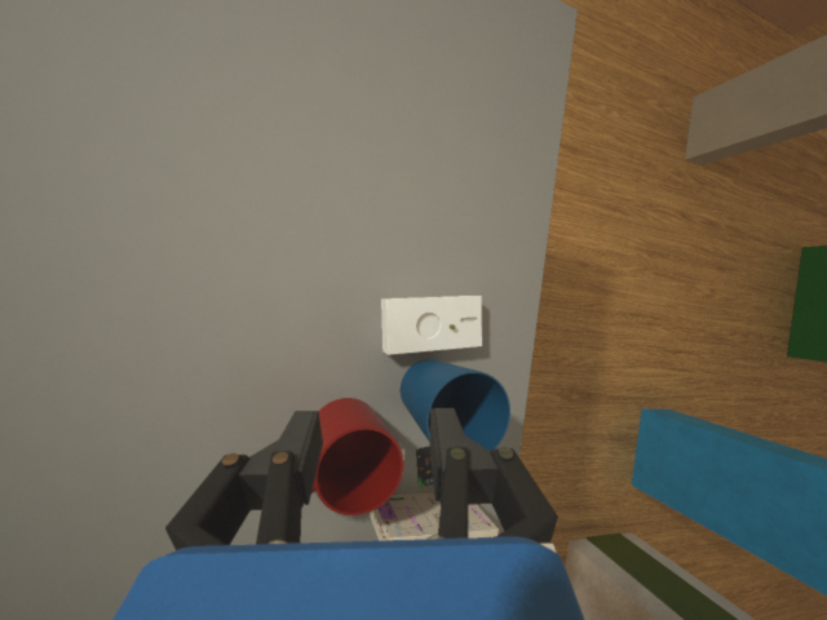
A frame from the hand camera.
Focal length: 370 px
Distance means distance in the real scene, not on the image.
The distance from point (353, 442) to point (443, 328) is 18.2 cm.
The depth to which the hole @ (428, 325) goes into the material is 0.6 cm.
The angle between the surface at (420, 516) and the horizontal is 90°.
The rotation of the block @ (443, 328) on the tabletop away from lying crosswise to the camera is 2°.
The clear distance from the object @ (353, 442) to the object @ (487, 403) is 2.9 cm.
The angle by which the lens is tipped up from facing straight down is 20°.
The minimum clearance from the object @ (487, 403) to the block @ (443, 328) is 1.4 cm.
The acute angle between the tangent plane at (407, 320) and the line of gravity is 90°.
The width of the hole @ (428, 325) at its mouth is 3.4 cm.
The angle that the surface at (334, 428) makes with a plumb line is 0°.
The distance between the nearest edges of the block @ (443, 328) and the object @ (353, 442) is 6.7 cm.
